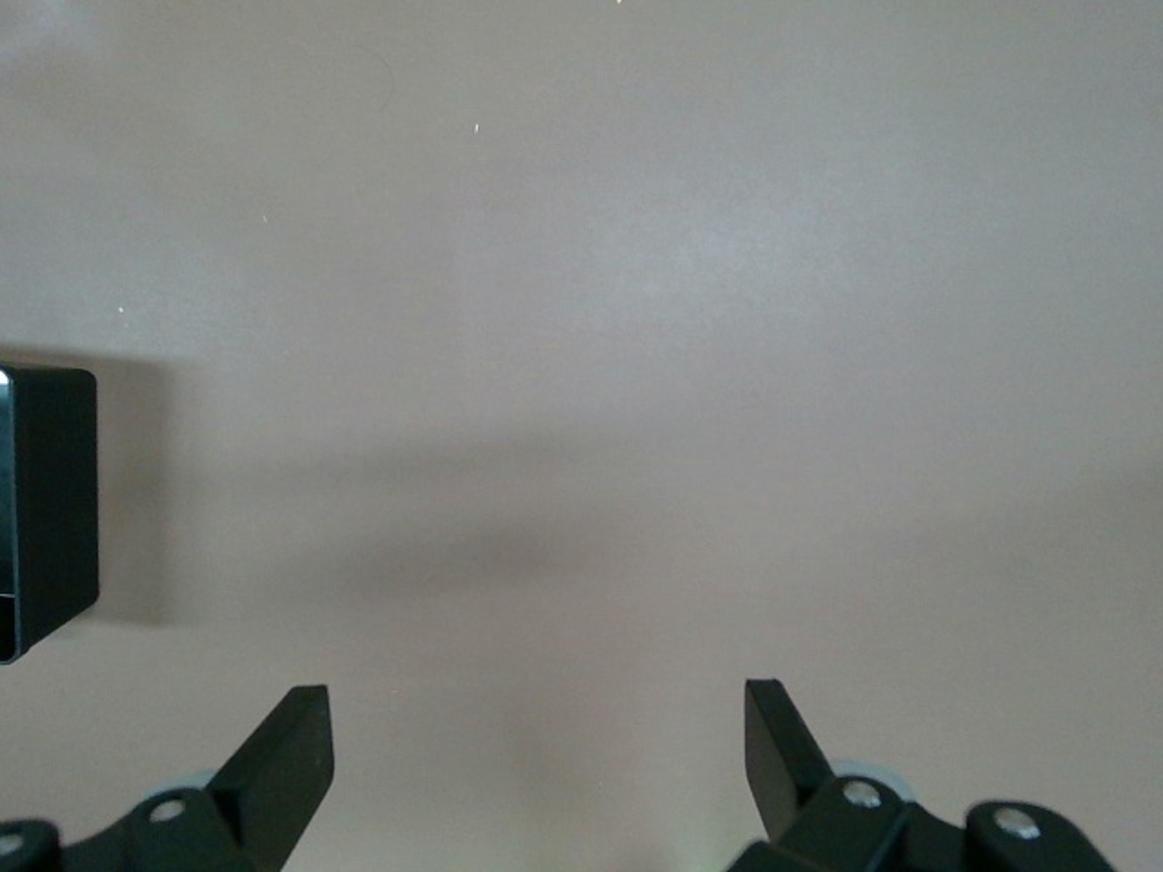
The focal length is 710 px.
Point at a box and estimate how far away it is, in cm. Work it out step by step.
Position in the image: (46, 516)
Edge pixels: (49, 367), (49, 633)
Span in pixels = 633 - 367 = 266 px
Real span ≈ 22.3 cm
Distance = focal length × real span / span in pixels = 710 × 22.3 / 266 = 59.5 cm
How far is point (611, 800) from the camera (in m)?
0.676
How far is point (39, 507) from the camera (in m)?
0.563
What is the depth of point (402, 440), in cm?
63.3
